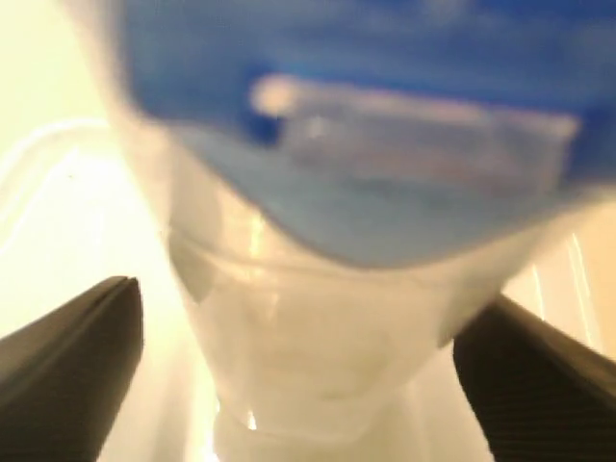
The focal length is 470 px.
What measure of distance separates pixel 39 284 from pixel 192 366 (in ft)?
0.229

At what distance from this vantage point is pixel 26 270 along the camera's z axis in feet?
0.631

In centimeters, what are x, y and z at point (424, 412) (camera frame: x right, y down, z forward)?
(4.3, 7.4, 17.3)

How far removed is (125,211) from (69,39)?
0.436ft

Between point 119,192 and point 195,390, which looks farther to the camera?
point 119,192

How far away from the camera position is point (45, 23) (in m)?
0.289

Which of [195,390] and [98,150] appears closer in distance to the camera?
[195,390]

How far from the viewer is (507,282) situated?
0.205m

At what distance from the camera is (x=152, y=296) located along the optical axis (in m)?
0.192

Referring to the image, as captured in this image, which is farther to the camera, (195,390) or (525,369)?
(195,390)

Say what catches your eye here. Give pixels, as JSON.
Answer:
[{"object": "lid", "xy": [366, 144]}, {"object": "container", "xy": [327, 347]}]

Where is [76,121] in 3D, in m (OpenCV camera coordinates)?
(-0.118, -0.045, 0.245)

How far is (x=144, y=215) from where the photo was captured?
0.216 m

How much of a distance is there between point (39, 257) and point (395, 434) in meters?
0.156

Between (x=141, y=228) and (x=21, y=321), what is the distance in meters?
0.057

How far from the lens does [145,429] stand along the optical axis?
16.5 cm

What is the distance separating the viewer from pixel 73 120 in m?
0.245

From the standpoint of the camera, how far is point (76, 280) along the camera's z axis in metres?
0.193
